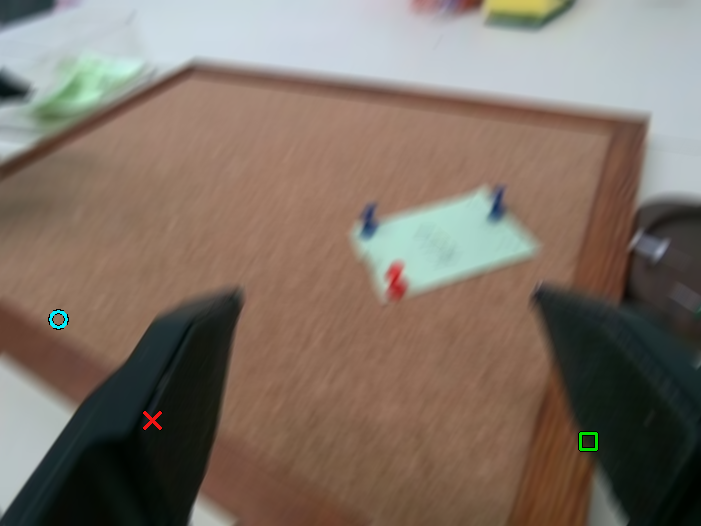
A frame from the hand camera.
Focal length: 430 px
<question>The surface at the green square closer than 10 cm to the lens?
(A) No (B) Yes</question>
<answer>B</answer>
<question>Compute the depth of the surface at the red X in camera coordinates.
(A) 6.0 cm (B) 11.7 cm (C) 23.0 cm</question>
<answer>A</answer>
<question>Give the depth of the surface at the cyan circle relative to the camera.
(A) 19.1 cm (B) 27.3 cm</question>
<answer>A</answer>
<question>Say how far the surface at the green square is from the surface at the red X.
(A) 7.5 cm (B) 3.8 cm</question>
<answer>A</answer>
